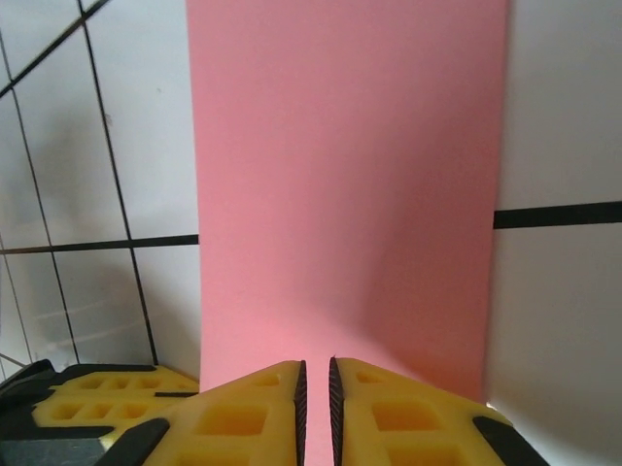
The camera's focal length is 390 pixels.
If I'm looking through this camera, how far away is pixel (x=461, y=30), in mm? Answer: Roughly 79 mm.
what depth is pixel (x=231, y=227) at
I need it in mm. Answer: Roughly 134 mm.
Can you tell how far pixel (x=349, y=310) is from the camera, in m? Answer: Roughly 0.110 m.
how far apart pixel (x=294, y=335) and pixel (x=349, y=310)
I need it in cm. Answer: Roughly 2.5 cm.
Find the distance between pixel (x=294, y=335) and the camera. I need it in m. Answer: Roughly 0.125 m.
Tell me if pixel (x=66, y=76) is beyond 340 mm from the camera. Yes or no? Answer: No.
